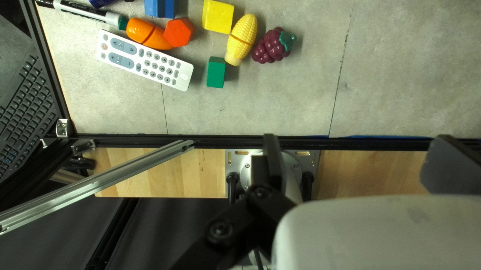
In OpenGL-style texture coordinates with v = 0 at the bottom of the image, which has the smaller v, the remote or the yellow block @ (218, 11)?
the remote

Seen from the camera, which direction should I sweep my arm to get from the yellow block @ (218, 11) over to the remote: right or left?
left

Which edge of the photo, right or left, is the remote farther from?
right

